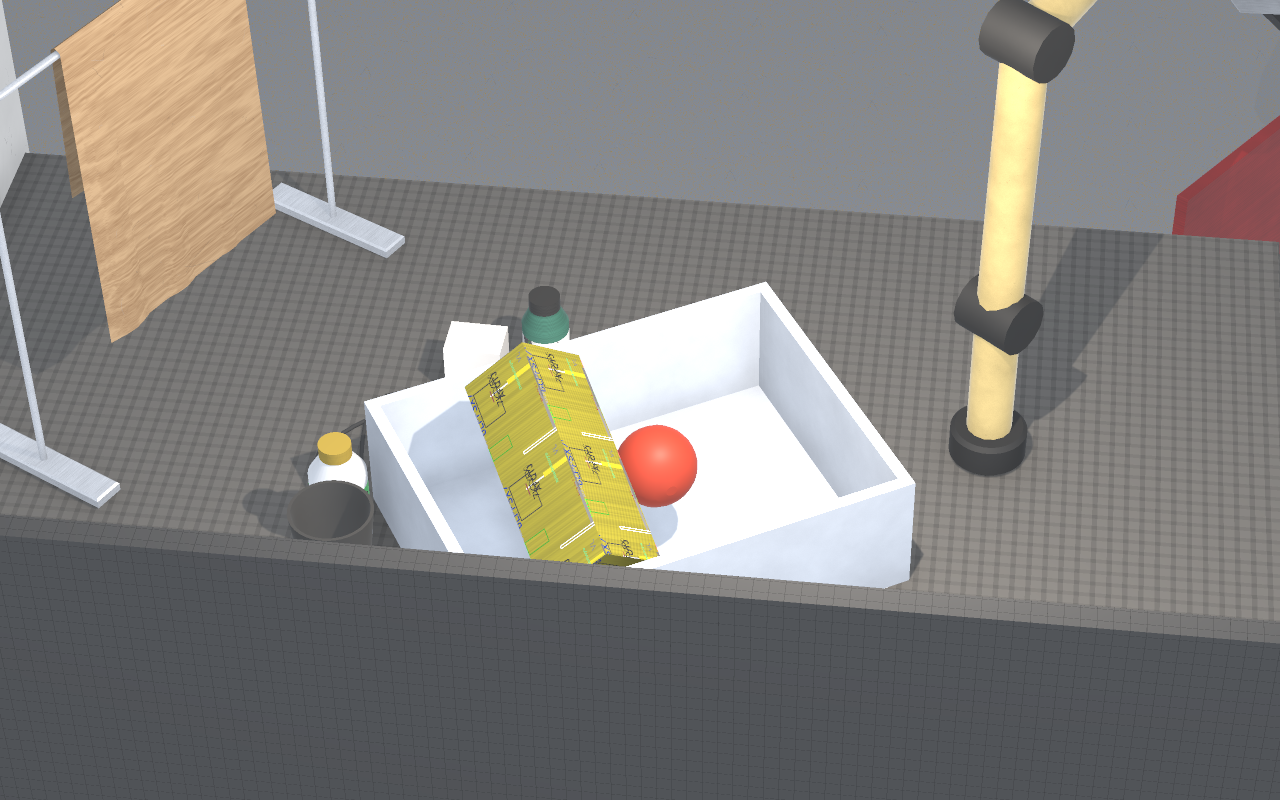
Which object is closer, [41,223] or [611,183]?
[41,223]

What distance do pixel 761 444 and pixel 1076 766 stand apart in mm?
829

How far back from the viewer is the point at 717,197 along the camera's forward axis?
4599mm

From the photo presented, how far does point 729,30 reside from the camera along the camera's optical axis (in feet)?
16.122

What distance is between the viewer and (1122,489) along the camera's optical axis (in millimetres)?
2856

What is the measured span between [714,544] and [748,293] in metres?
0.333

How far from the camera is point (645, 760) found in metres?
2.177

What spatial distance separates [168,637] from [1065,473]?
102.4 cm

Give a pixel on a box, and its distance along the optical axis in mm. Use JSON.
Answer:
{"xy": [558, 460], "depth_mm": 2643}

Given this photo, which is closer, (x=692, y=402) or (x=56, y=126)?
(x=692, y=402)

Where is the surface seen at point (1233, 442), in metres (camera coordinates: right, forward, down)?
(0.556, 2.902, 0.040)

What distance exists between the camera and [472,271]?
10.174 ft

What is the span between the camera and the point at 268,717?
7.211ft

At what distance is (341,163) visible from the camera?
4671 millimetres

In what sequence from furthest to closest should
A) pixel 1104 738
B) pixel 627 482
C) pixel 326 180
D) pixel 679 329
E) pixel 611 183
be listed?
pixel 611 183
pixel 326 180
pixel 679 329
pixel 627 482
pixel 1104 738

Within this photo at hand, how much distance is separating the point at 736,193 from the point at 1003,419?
180.2 centimetres

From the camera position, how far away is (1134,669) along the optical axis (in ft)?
6.731

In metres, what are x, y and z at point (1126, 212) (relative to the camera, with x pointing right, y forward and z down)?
(0.716, 4.561, -0.276)
